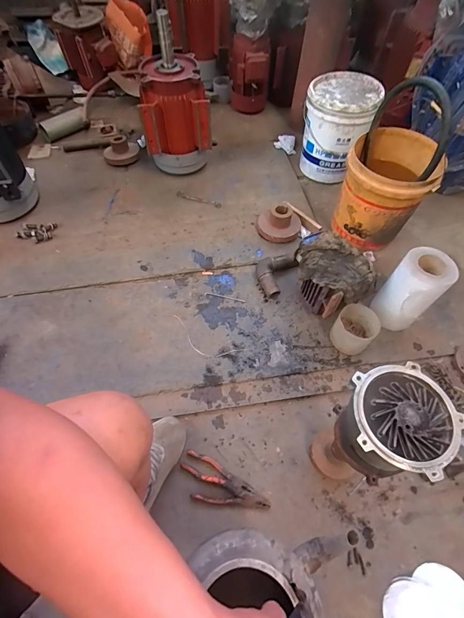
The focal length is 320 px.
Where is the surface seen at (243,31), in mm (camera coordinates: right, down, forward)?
(49, -1198, 1366)

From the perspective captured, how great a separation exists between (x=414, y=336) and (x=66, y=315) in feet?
3.796

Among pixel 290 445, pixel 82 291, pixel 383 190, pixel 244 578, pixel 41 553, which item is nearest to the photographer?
pixel 41 553

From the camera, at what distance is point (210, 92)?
1718 millimetres

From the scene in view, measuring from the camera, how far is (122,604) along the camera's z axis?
0.762 feet

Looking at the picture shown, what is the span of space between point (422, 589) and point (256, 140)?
1809mm

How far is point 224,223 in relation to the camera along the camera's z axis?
1290 millimetres

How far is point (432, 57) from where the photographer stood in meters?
1.290

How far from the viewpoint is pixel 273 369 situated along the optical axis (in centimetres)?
96.1

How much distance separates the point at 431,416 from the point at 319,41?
5.025 ft

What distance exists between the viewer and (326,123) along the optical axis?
1226mm

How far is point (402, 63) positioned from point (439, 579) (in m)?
1.981

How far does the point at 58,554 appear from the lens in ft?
0.780

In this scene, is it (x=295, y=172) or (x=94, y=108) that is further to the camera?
(x=94, y=108)

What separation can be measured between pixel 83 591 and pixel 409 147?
1.394 meters

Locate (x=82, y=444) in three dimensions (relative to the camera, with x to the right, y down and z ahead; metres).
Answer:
(-0.125, 0.113, 0.265)

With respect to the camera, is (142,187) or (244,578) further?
(142,187)

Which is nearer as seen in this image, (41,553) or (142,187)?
(41,553)

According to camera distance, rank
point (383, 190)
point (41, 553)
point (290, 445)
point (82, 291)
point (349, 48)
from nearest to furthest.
point (41, 553) < point (290, 445) < point (383, 190) < point (82, 291) < point (349, 48)

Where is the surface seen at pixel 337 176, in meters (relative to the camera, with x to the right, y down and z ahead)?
(0.475, -0.595, 1.426)

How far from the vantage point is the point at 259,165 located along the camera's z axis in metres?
1.502

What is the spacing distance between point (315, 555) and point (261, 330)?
0.630 metres

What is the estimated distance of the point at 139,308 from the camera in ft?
3.498
